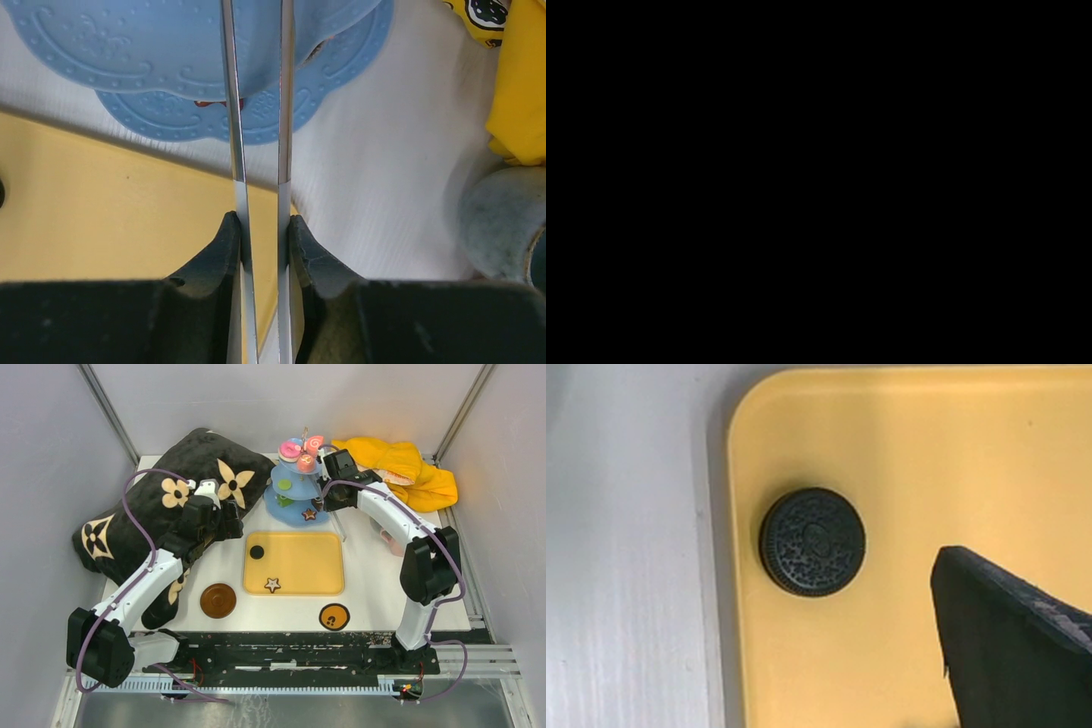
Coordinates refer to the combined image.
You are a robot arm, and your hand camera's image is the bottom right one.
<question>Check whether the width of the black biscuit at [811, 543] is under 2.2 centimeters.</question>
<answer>no</answer>
